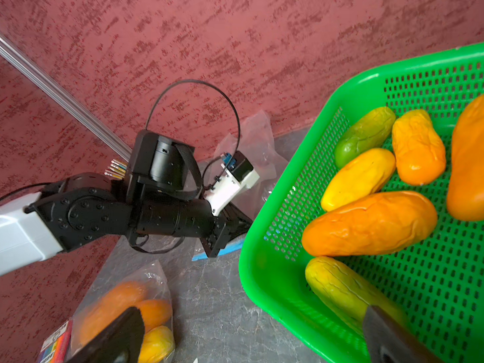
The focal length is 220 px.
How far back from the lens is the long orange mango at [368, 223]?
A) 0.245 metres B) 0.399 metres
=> A
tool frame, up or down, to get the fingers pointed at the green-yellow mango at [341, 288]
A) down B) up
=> A
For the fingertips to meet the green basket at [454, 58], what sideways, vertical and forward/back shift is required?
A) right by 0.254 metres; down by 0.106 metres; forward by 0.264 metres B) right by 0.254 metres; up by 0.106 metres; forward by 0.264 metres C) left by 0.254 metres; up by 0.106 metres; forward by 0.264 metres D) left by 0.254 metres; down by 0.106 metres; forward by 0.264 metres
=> B
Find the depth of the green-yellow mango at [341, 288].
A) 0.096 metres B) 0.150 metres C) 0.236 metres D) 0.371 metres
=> C
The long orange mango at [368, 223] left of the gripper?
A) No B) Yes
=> A
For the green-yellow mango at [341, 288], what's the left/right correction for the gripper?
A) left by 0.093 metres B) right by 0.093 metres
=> B
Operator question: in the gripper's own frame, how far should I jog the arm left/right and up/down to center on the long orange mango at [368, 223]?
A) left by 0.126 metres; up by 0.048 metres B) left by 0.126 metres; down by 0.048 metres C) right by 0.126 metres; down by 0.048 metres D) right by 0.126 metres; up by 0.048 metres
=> C
